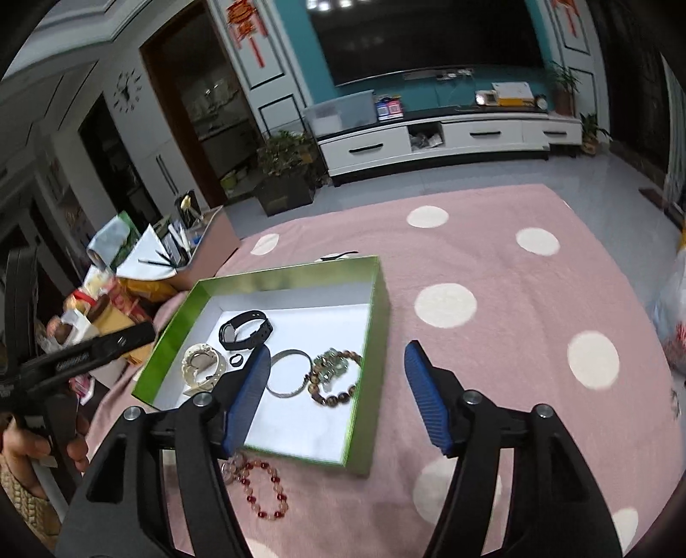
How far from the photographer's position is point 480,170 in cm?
145.3

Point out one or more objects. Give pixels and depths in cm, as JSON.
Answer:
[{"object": "polka-dot cloth", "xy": [515, 301], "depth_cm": 25.4}]

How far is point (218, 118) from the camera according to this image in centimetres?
325.9

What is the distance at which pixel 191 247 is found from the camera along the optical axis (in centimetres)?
48.0

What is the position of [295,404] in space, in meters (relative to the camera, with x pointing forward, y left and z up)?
(0.249, 0.045, -0.129)

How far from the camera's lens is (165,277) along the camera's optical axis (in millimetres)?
427

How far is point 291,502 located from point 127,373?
39.8cm

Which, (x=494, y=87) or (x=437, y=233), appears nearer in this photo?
(x=437, y=233)

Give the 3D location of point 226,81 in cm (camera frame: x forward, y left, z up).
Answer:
(284.2, 167.4, 292.6)

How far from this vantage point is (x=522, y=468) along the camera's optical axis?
0.05m

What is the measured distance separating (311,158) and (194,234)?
1.52m

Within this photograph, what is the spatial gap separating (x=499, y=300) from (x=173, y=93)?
3.06 m

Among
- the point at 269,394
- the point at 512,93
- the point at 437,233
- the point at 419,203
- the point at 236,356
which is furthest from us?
the point at 512,93

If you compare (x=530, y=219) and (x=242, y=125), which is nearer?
(x=530, y=219)

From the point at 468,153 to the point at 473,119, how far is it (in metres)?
0.25

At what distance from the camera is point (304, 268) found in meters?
0.30

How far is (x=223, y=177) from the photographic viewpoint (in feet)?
9.39

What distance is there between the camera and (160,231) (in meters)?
0.53
